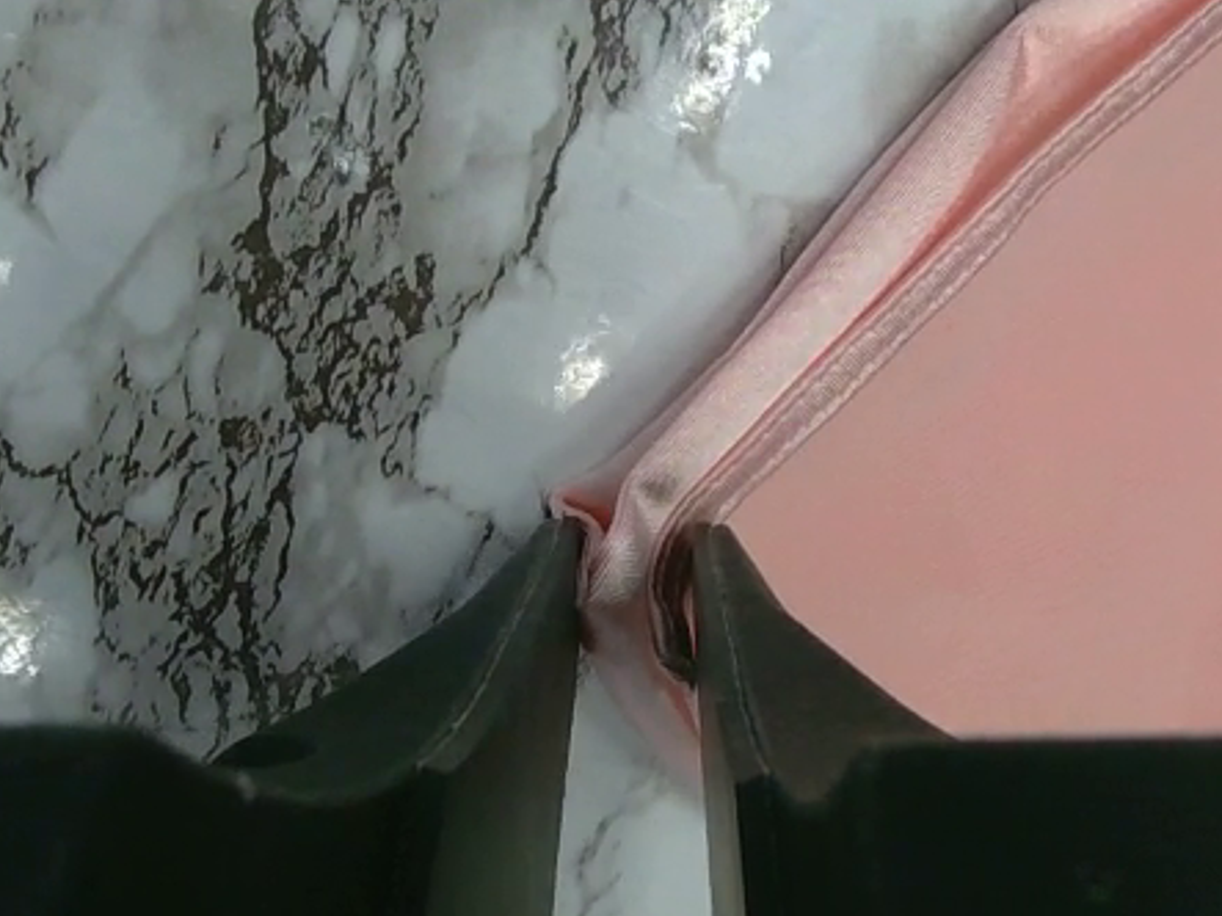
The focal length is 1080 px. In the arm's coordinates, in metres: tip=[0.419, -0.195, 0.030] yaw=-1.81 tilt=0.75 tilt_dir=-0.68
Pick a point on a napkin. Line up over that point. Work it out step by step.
Napkin: at (1118, 346)
Where the gripper would land: (627, 540)
Offset right in the picture ≈ 0.089 m
Offset up in the picture ≈ 0.022 m
Picture right, in the arm's axes = (cos(yaw), sin(yaw)) = (cos(-1.81), sin(-1.81)) = (-0.237, -0.972)
Picture up, in the arm's axes = (-sin(yaw), cos(yaw)) = (0.972, -0.237)
Move = offset right * picture right + offset up * picture up = 0.089 * (-0.237, -0.972) + 0.022 * (0.972, -0.237) = (0.000, -0.092) m
Goal = tip + move = (0.419, -0.195) + (0.000, -0.092) = (0.419, -0.287) m
Length of the move = sqrt(0.000^2 + (-0.092)^2) = 0.092 m
Lined up before the move (within 0.02 m)? 0.092 >= 0.02, so no
